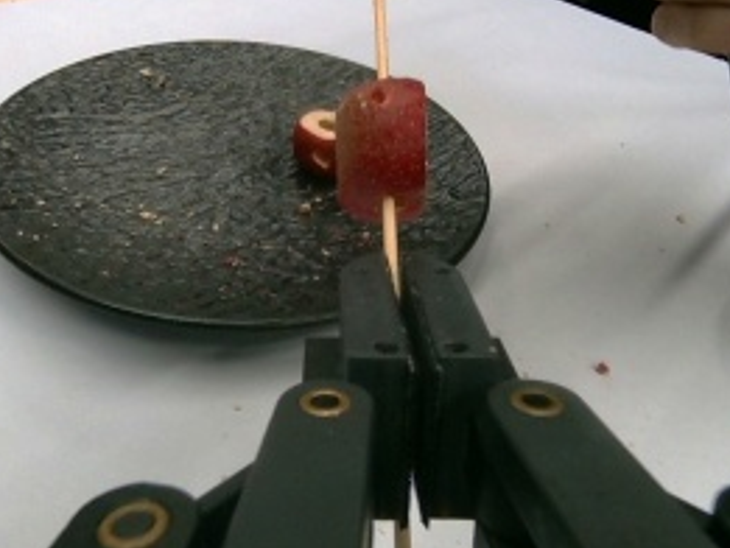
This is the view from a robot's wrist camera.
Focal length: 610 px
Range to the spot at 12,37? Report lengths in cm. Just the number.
34.1

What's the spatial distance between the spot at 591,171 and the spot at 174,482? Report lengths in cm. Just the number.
26.0

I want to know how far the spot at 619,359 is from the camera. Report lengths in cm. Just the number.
22.6

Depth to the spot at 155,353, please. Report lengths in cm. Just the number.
19.5

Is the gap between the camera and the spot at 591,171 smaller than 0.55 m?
yes

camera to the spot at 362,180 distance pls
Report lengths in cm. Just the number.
12.9

